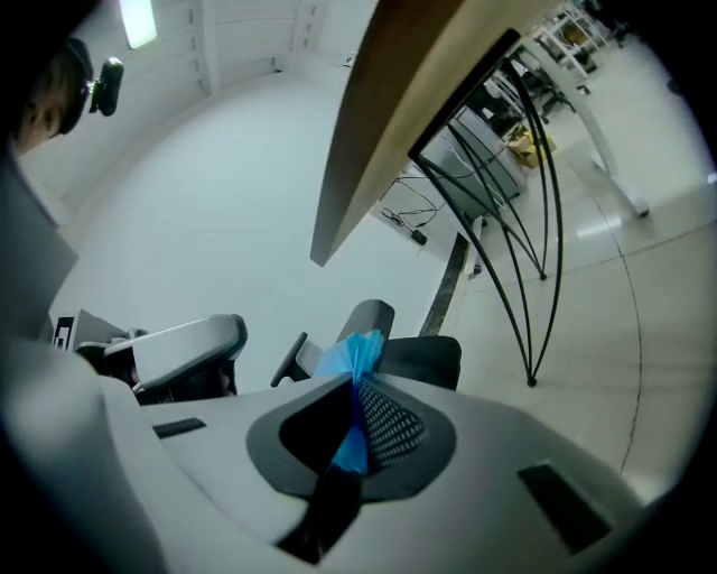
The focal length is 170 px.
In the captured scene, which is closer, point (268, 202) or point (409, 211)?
point (268, 202)

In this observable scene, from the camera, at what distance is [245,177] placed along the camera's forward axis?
2.431 ft

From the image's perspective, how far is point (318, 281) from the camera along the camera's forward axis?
772 millimetres

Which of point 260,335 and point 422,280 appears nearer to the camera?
point 260,335

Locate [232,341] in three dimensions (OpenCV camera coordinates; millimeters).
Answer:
(-79, 36, 90)

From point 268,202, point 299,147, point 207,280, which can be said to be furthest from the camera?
point 299,147

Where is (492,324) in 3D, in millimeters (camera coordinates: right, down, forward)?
(626, 182, 647)

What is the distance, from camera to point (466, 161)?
0.860 m

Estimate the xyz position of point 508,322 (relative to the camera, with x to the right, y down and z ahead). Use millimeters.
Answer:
(658, 161, 582)

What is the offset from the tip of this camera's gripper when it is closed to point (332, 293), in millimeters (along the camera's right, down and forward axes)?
(-109, -16, 676)

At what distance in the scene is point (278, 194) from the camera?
785mm

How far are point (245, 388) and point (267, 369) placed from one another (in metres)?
0.133

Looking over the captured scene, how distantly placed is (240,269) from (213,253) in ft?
0.531

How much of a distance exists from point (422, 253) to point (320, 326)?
736mm

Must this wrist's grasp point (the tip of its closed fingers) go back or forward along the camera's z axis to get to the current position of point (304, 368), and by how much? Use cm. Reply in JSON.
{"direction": "forward", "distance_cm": 57.0}

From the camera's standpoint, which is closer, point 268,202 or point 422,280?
point 268,202

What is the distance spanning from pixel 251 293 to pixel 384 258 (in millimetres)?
685

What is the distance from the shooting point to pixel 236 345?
0.094 metres

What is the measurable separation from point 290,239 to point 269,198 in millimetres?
266

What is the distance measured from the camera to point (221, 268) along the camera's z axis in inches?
25.16

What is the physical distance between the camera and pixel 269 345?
652 mm

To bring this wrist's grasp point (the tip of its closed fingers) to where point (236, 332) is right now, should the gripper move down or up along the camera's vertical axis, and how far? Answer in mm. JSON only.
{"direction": "up", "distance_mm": 22}

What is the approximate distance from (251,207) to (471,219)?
1546 millimetres

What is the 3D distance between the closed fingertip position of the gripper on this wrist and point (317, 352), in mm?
670

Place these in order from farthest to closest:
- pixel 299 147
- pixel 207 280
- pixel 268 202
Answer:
pixel 299 147
pixel 268 202
pixel 207 280

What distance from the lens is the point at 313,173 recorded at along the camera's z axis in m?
0.872

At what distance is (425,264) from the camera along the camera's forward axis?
992mm
